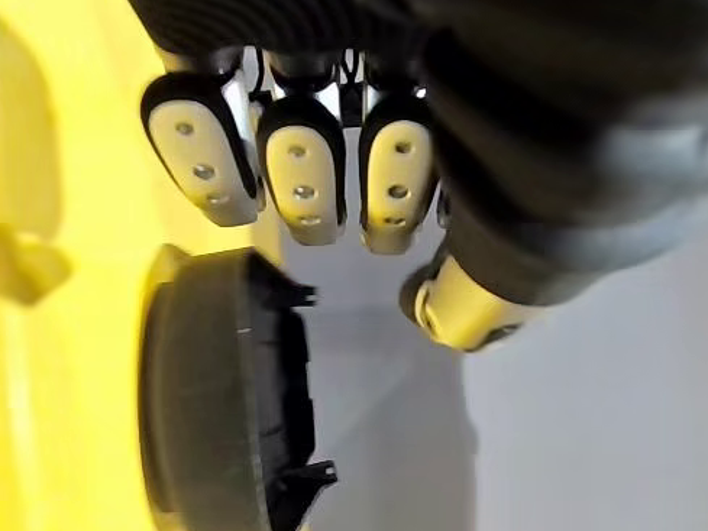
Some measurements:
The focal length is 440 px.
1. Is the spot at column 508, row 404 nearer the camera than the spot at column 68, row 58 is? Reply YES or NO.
NO.
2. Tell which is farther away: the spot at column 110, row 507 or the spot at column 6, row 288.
It would be the spot at column 110, row 507.
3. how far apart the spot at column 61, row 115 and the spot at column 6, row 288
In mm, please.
45 mm or so.
